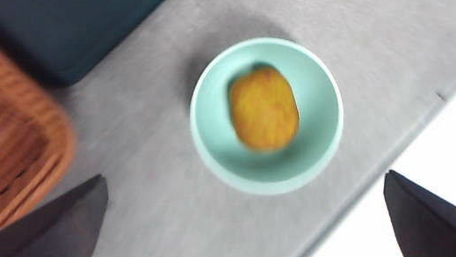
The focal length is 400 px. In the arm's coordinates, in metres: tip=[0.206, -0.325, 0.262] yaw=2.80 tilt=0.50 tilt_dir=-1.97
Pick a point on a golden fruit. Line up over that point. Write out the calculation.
Golden fruit: pixel (264, 108)
Where the gripper would land: (240, 158)
Error right in the image ≈ 0.019 m
Error up in the image ≈ 0.041 m
Image right, in the arm's axes = (cos(yaw), sin(yaw)) = (cos(2.80), sin(2.80)) = (-0.942, 0.335)
Image up, in the arm's axes = (-sin(yaw), cos(yaw)) = (-0.335, -0.942)
Move = error right × image right + error up × image up = 0.019 × (-0.942, 0.335) + 0.041 × (-0.335, -0.942) = (-0.032, -0.032) m
Goal = tip + move = (0.206, -0.325) + (-0.032, -0.032) = (0.174, -0.357) m
Distance to move = √((-0.032)² + (-0.032)²) = 0.045 m
Lined up before the move (within 0.02 m)? 0.045 ≥ 0.02, so no
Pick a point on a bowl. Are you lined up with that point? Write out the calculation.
Bowl: pixel (210, 141)
Where the gripper would land: (240, 158)
Error right in the image ≈ -0.025 m
Error up in the image ≈ 0.014 m
Image right, in the arm's axes = (cos(yaw), sin(yaw)) = (cos(2.80), sin(2.80)) = (-0.942, 0.335)
Image up, in the arm's axes = (-sin(yaw), cos(yaw)) = (-0.335, -0.942)
Move = error right × image right + error up × image up = -0.025 × (-0.942, 0.335) + 0.014 × (-0.335, -0.942) = (0.019, -0.022) m
Goal = tip + move = (0.206, -0.325) + (0.019, -0.022) = (0.225, -0.347) m
Distance to move = √(0.019² + (-0.022)²) = 0.029 m
Lined up (within 0.02 m)? 0.029 ≥ 0.02, so no
